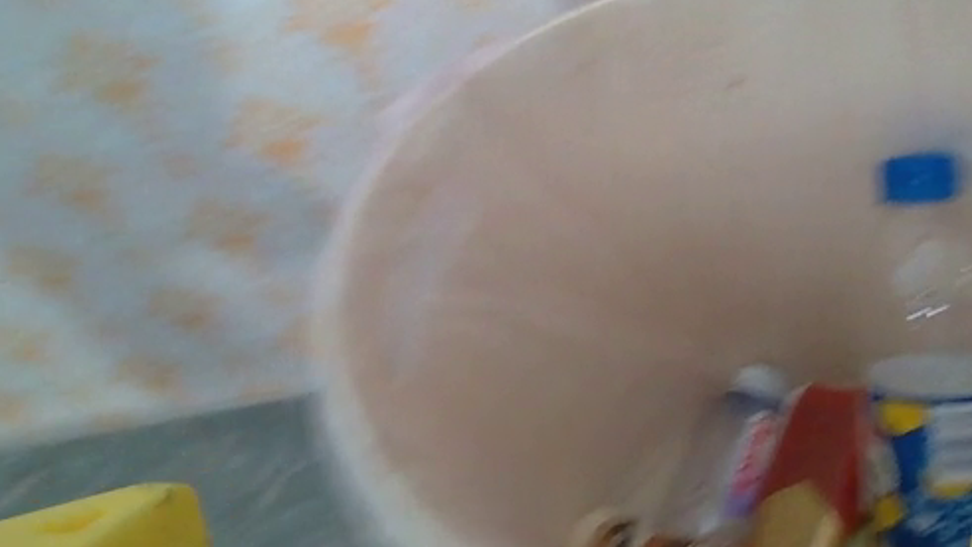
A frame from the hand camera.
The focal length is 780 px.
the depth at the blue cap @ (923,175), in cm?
30.8
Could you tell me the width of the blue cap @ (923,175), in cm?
2.0
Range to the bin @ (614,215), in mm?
369
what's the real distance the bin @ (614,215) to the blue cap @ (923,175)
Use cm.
13.7
